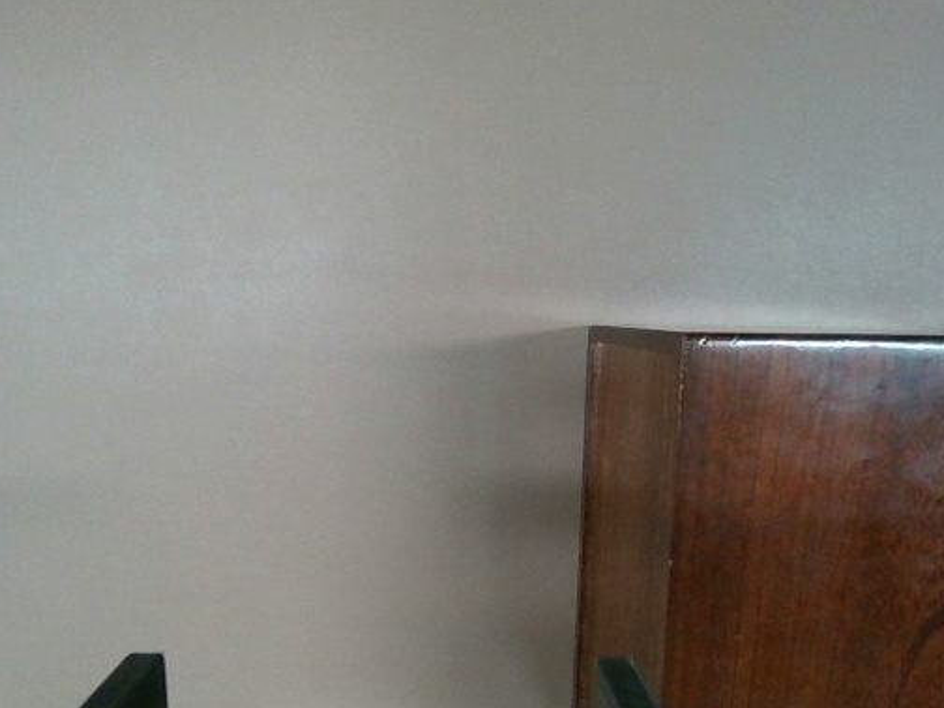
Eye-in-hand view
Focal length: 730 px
Input: Is the dark polished box at 813,581 left or right of the gripper, and by how much? (Unit: meters)
Output: 0.204 m right
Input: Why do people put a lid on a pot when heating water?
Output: A lid keeps heat and steam in, so the water boils faster.
Input: How far does the arm still need to advance before the fingertips are even with the dark polished box at 813,581? (Unit: meters)
Output: around 0.195 m
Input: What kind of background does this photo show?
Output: The background is a plain, pale greyish wall with soft shadows on it.
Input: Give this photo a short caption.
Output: Polished wooden furniture by a plain wall
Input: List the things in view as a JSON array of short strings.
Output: ["glossy reddish-brown wooden cabinet or box", "pale grey wall", "two dark gripper fingertips"]
